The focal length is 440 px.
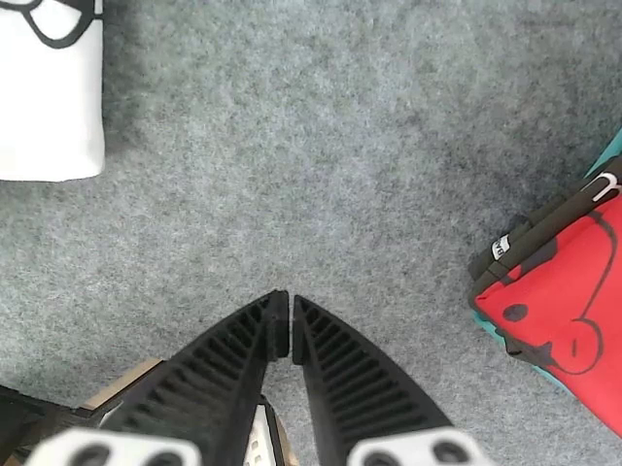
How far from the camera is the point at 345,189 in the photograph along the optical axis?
0.744 feet

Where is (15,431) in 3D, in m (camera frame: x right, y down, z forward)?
(-0.178, 0.116, 0.253)

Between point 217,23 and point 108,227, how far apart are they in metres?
0.116

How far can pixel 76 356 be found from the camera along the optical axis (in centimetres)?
25.5

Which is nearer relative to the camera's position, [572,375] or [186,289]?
[572,375]

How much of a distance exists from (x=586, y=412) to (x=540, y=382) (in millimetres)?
43

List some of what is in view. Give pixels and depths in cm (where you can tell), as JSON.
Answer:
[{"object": "red shirt", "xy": [570, 301], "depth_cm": 19.3}, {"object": "white shirt", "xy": [49, 87]}]

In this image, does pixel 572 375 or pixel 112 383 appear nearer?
pixel 572 375

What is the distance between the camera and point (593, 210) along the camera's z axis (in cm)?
19.4

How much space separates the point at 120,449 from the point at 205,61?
0.581ft

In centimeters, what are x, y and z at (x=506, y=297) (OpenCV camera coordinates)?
(8.4, 2.9, 19.7)

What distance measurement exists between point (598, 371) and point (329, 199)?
0.495 feet

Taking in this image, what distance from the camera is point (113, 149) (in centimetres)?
21.6

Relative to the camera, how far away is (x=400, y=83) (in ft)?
0.688

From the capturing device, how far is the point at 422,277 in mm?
245

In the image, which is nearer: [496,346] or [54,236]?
[54,236]

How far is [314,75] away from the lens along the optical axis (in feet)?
0.680

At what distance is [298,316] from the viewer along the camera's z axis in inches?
4.88
